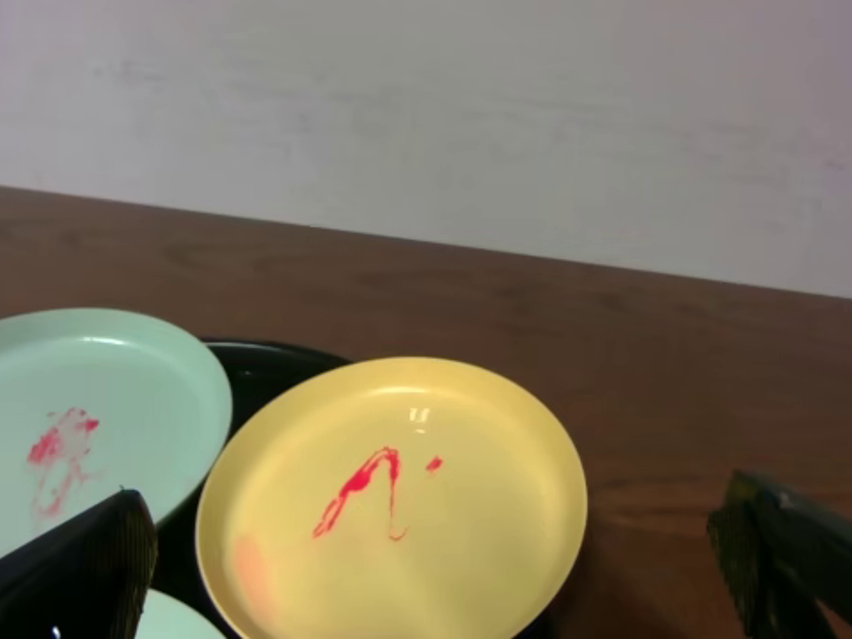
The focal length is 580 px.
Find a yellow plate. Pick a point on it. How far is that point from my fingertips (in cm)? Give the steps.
Where the fingertips would meet: pixel (417, 528), depth ≈ 9.5 cm
Yellow plate: pixel (391, 524), depth ≈ 28.3 cm
Ahead = object depth - fingertip depth = 28.3 - 9.5 = 18.8 cm
Right of the fingertips ≈ -1.3 cm
Down from the fingertips ≈ 6.7 cm
Straight-line distance = √(ahead² + right² + down²) = √(18.8² + (-1.3)² + 6.7²) = 20.0 cm
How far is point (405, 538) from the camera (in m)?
0.28
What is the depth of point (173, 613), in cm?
23.2
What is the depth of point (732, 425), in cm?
39.7
